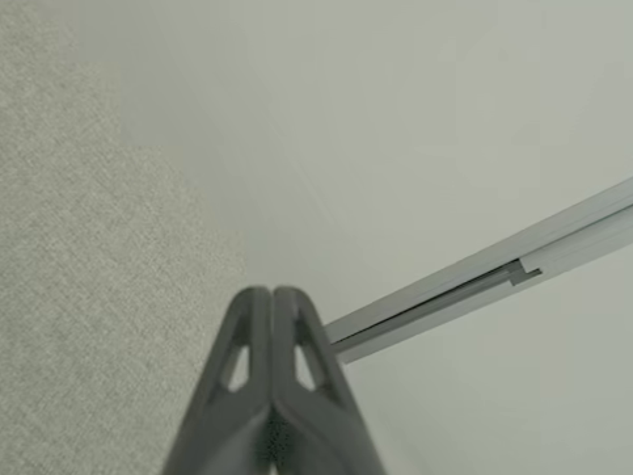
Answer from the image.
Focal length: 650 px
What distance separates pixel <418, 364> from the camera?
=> 820 millimeters.
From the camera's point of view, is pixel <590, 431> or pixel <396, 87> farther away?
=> Pixel <590, 431>.
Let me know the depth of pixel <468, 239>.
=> 737 millimeters.
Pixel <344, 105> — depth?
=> 692 millimeters.
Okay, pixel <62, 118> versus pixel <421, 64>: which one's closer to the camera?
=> Pixel <62, 118>.
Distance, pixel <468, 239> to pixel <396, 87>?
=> 191 millimeters.
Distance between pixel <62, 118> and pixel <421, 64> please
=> 442 millimeters.
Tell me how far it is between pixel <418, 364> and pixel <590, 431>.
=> 234 millimeters.
